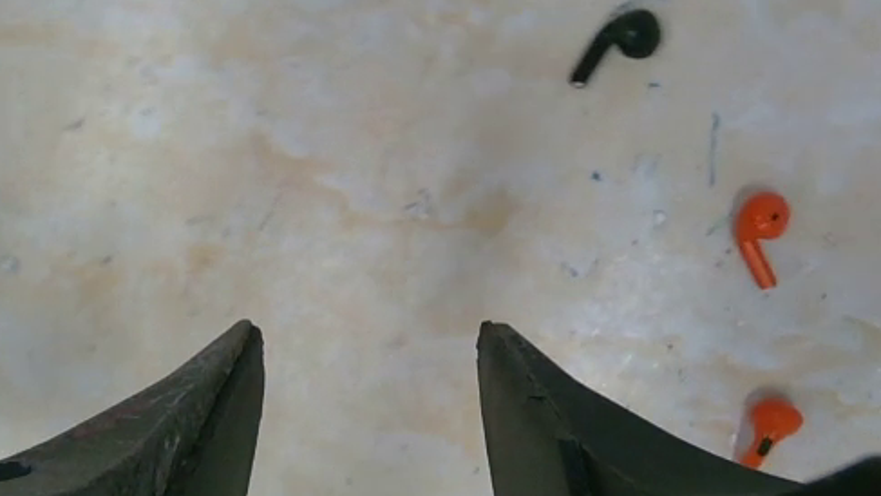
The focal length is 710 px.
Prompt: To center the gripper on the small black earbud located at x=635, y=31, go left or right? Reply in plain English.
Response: Measured against the claw, the small black earbud located at x=635, y=31 lies right.

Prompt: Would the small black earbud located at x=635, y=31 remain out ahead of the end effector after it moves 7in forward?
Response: Nope.

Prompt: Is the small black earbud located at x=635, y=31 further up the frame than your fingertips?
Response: Yep.

